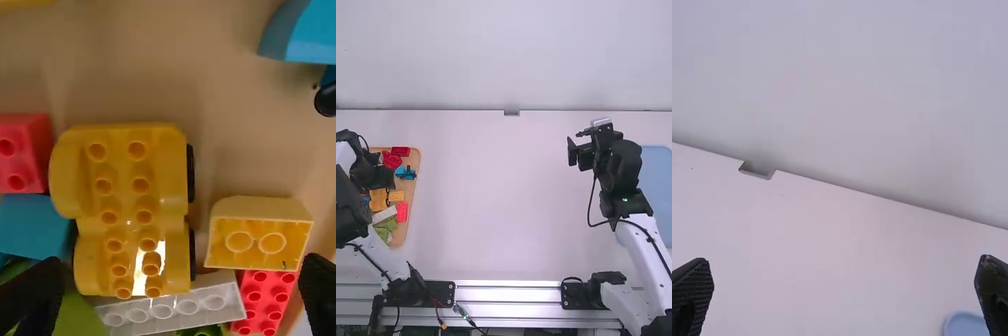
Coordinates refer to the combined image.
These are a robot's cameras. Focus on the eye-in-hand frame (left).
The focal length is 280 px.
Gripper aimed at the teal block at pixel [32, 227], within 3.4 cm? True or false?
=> False.
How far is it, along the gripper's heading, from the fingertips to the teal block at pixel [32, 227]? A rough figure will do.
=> ~3 cm.
